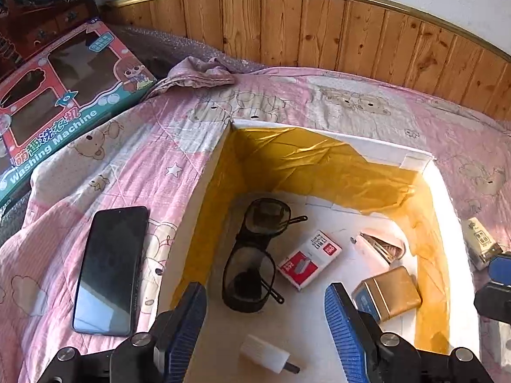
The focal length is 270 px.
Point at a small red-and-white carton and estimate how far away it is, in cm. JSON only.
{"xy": [300, 268], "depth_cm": 27.9}
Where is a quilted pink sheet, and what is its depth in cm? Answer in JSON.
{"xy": [147, 156], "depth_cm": 40.1}
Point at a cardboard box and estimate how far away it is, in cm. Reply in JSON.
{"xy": [85, 77], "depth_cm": 39.1}
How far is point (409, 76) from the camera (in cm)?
52.5
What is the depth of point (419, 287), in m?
0.242
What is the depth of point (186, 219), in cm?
19.4
